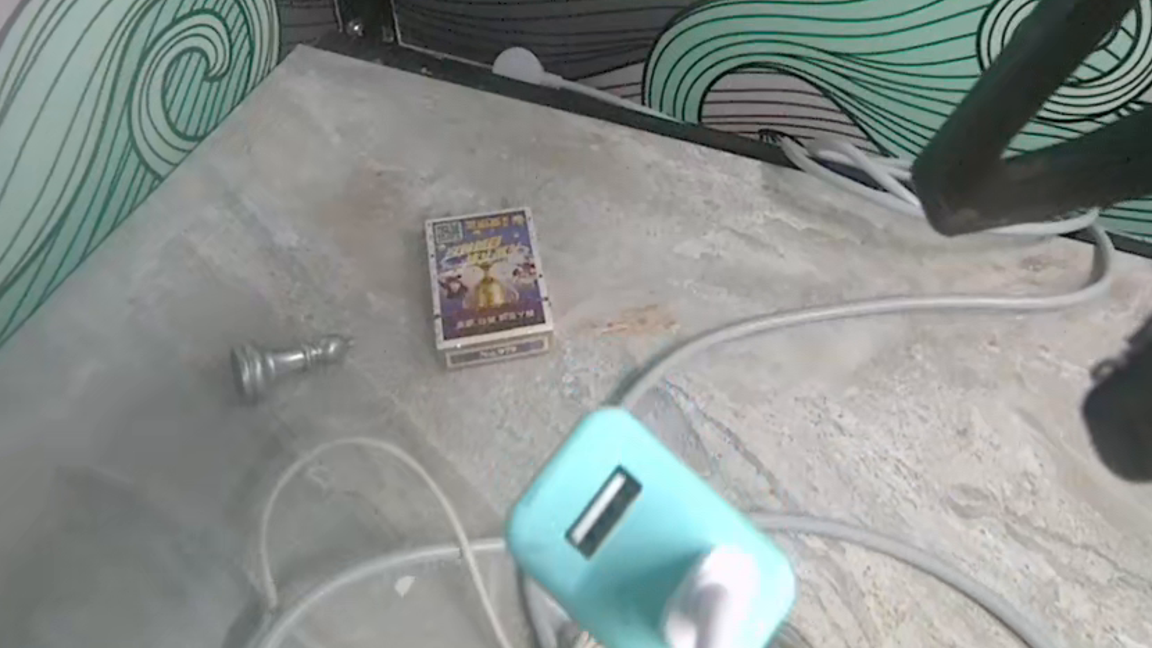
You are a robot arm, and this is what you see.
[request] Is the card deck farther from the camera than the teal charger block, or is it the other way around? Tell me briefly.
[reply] The card deck is deeper.
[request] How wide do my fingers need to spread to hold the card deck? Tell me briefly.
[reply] Approximately 57 mm.
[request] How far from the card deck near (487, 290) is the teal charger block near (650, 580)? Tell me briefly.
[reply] approx 383 mm
